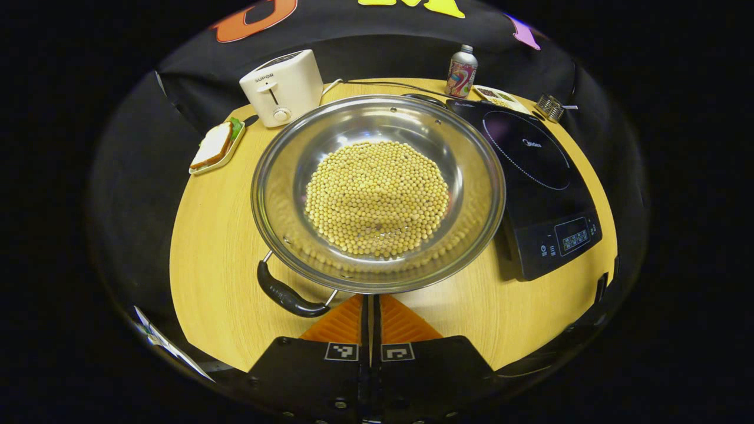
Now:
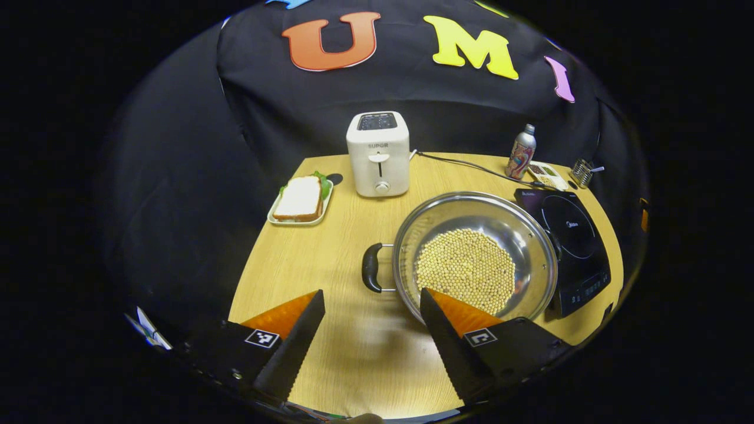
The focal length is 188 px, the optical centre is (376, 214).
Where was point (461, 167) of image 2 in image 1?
[389, 88]
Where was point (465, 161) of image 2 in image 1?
[394, 82]
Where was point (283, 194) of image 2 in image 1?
[201, 146]
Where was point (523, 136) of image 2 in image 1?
[459, 55]
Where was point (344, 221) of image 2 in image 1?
[249, 156]
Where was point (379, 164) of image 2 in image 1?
[270, 93]
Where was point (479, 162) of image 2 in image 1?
[413, 83]
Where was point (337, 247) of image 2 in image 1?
[237, 181]
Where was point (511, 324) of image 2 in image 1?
on the gripper
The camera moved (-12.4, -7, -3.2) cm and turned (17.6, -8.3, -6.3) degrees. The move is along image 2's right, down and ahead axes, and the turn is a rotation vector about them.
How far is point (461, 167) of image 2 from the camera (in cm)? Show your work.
Same point in image 1: (389, 88)
Lens distortion: too large to triangulate
Depth: about 50.1 cm
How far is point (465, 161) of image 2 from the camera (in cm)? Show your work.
Same point in image 1: (394, 82)
Lens distortion: too large to triangulate
Depth: about 51.2 cm
